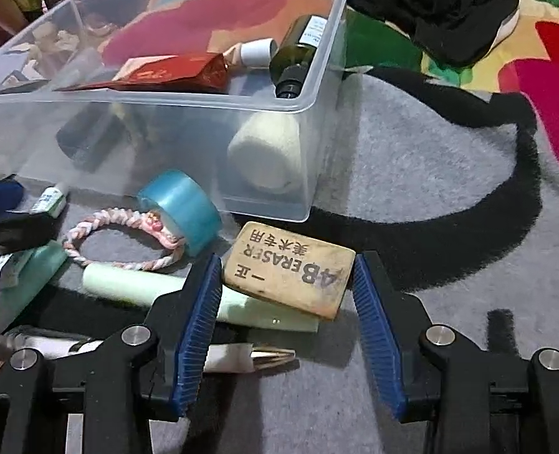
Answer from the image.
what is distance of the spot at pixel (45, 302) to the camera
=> The camera is 17.1 centimeters from the spot at pixel (45, 302).
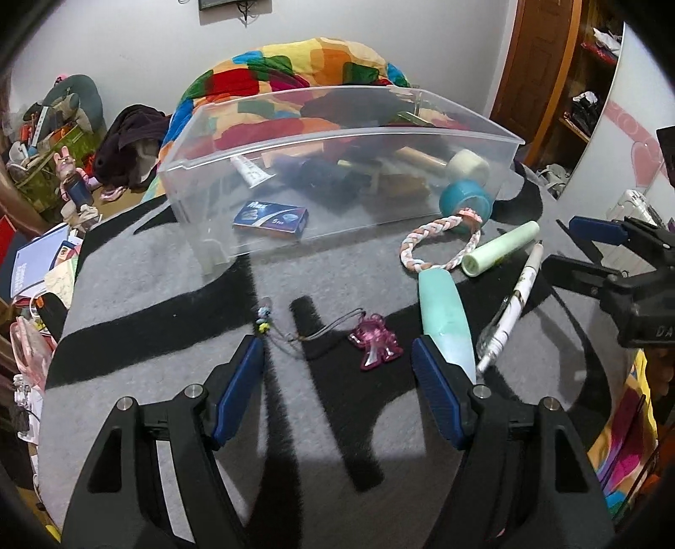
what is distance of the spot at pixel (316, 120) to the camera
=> The camera is 24.5 centimeters from the spot at pixel (316, 120).
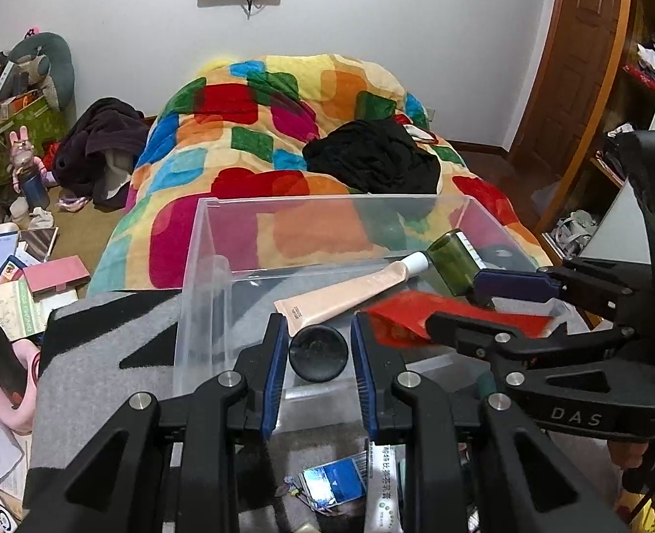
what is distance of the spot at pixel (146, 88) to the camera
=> The camera is 118.3 centimeters from the spot at pixel (146, 88).
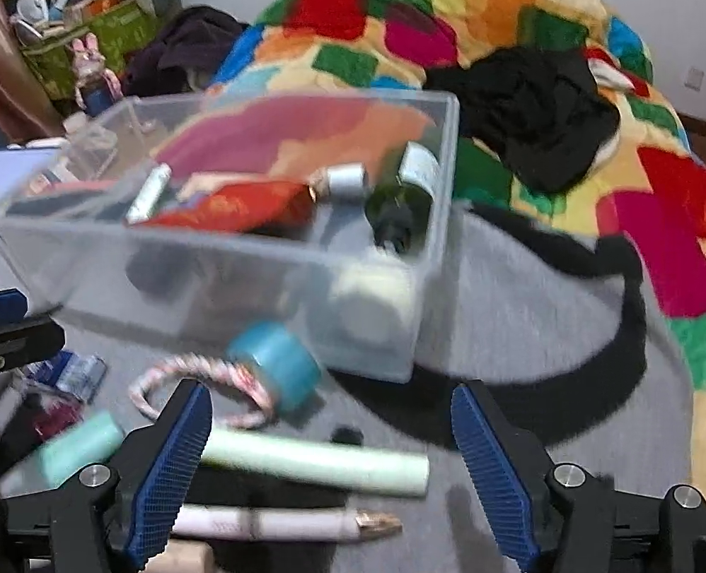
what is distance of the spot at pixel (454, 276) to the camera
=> The camera is 23.8 centimeters from the spot at pixel (454, 276).
